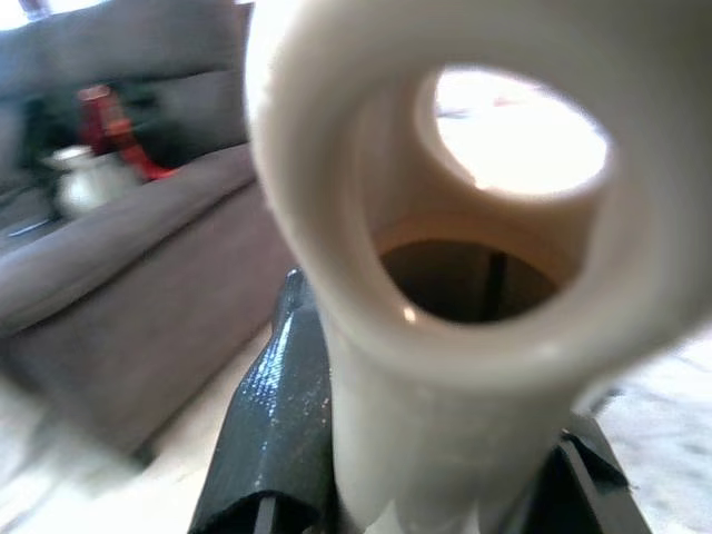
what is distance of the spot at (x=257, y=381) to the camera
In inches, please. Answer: About 2.4 inches.
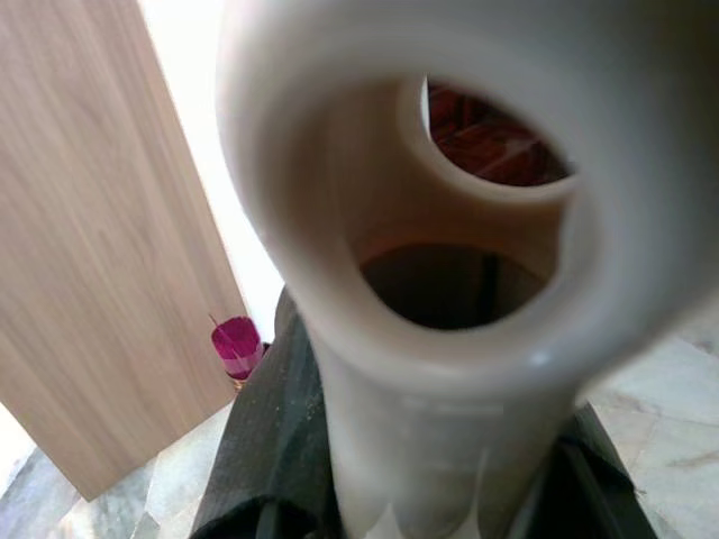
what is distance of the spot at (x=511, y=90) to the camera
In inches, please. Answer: About 2.3 inches.
